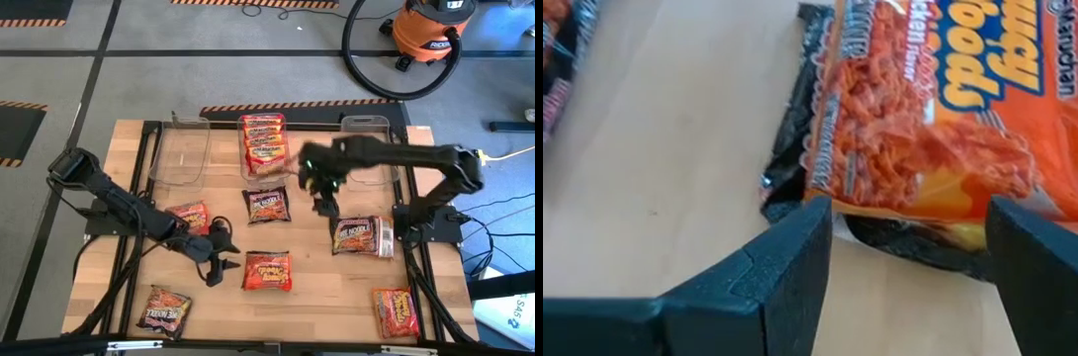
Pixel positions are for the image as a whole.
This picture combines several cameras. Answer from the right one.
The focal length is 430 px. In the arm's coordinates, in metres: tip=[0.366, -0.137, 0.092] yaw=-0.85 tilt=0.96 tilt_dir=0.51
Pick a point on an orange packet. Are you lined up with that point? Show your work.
Orange packet: at (969, 79)
Spot straight below the gripper: (829, 294)
Offset right in the picture: about 0.034 m
Offset up in the picture: about 0.062 m
Picture right, in the arm's axes = (cos(yaw), sin(yaw)) = (cos(-0.85), sin(-0.85)) = (0.660, -0.751)
Picture up, in the arm's axes = (-sin(yaw), cos(yaw)) = (0.751, 0.660)
Move = offset right * picture right + offset up * picture up = 0.034 * (0.660, -0.751) + 0.062 * (0.751, 0.660) = (0.069, 0.015) m
Target = tip + move = (0.366, -0.137) + (0.069, 0.015) = (0.435, -0.122) m
Distance to move = sqrt(0.069^2 + 0.015^2) = 0.071 m
Lined up (within 0.02 m)? 0.071 >= 0.02, so no
